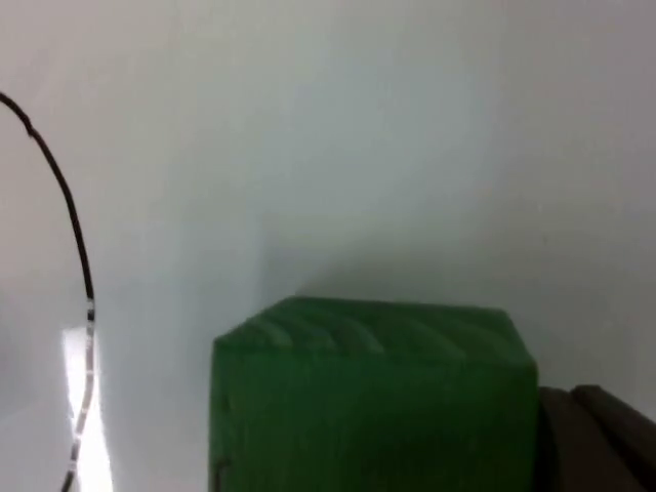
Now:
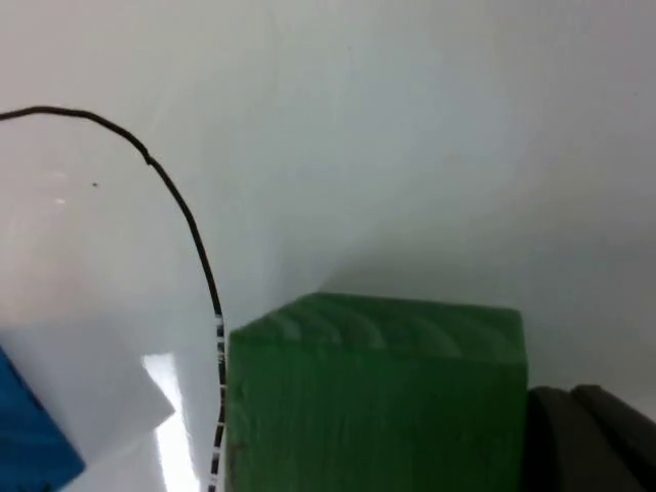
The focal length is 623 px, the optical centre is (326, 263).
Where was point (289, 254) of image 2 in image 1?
[169, 244]
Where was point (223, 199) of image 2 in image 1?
[106, 181]
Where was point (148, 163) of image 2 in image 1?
[29, 134]
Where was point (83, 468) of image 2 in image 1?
out of view
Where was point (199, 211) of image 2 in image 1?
[79, 191]
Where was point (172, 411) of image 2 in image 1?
[36, 394]
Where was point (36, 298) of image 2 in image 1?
out of view
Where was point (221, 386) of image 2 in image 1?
[87, 373]
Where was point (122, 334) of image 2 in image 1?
out of view
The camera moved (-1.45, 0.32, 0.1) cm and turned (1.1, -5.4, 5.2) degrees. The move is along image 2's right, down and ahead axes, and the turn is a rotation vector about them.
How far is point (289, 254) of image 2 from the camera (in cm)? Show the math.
In image 1: (169, 244)
Lens distortion: small
With the camera's turn undone = (169, 244) rotated by (-1.1, 5.4, -5.2) degrees = (230, 268)
Disparity in x = 230 - 289 = -59 px
Pixels from centre = 230 - 326 = -96 px
Depth = (focal length * move right - pixels from centre * move ahead) / disparity = (623 * (-1.45) - (-96) * 0.1) / (-59) = (-903.35 - (-9.6)) / (-59) = -893.75 / (-59) = 15.1 cm
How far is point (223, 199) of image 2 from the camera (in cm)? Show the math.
In image 1: (106, 181)
Lens distortion: small
With the camera's turn undone = (106, 181) rotated by (-1.1, 5.4, -5.2) degrees = (165, 212)
Disparity in x = 165 - 223 = -58 px
Pixels from centre = 165 - 326 = -161 px
Depth = (focal length * move right - pixels from centre * move ahead) / disparity = (623 * (-1.45) - (-161) * 0.1) / (-58) = (-903.35 - (-16.1)) / (-58) = -887.25 / (-58) = 15.3 cm
